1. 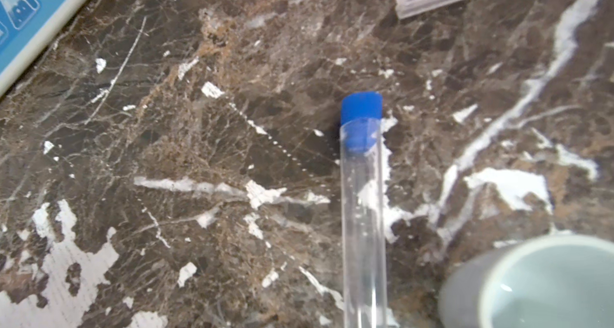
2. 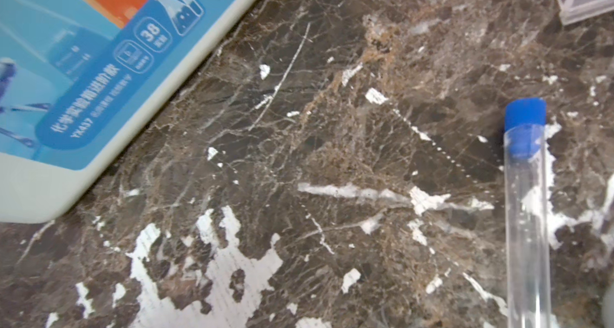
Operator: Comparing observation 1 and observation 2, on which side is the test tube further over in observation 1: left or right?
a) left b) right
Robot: a
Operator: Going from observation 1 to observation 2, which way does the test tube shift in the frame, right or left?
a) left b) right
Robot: b
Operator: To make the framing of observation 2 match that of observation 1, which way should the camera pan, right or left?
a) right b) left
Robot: a
